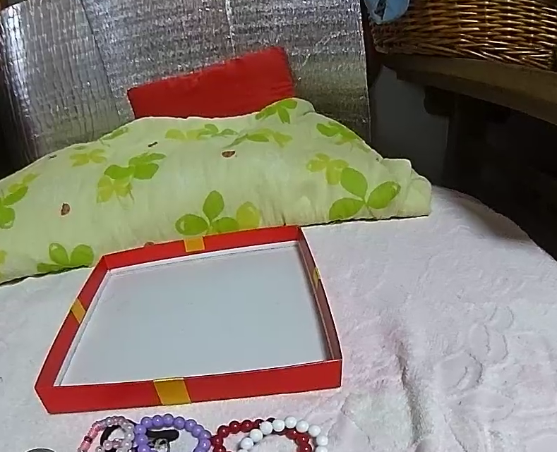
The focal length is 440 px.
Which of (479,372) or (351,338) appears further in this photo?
(351,338)

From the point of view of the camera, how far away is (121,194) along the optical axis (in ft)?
1.993

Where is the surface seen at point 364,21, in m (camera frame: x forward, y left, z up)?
(1.024, -0.227, 0.541)

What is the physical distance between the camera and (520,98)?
0.543m

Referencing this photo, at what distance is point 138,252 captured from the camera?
1.816ft

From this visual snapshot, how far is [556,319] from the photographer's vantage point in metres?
0.400

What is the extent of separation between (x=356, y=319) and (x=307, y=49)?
2.812 feet

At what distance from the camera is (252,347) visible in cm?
38.2

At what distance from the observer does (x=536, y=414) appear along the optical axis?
0.938ft

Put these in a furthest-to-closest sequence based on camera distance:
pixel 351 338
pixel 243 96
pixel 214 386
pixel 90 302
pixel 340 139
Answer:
pixel 243 96, pixel 340 139, pixel 90 302, pixel 351 338, pixel 214 386

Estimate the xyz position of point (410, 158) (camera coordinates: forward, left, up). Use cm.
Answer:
(119.6, -37.4, 20.7)

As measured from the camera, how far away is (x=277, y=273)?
1.660ft

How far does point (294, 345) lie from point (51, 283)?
1.304ft

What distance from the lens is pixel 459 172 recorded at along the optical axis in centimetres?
118.0

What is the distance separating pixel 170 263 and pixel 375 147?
791 mm

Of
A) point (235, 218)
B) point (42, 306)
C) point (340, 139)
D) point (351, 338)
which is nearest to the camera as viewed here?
point (351, 338)

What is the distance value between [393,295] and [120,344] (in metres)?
0.292

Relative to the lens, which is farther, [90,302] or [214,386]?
[90,302]

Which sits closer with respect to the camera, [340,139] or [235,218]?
[235,218]

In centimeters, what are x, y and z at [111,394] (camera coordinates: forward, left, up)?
(31.4, 13.6, -13.3)

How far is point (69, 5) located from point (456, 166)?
3.743 ft

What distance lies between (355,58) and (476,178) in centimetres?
46.7

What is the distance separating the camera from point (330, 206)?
2.042ft
